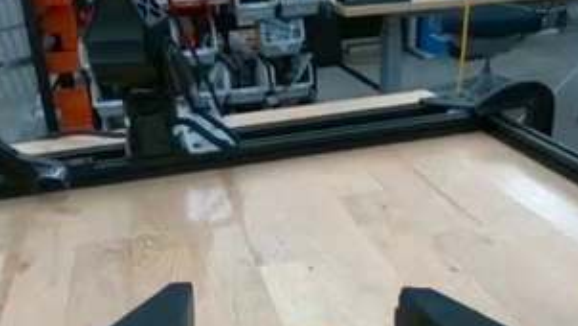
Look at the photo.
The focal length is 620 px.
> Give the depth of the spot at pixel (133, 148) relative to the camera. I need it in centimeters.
65.5 cm
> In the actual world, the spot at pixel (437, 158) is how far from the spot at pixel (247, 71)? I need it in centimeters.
174.0 cm
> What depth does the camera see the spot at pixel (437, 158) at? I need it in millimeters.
654 mm
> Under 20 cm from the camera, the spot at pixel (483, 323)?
Yes
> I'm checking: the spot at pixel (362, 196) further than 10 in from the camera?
Yes
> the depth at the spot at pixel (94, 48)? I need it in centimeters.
58.5 cm
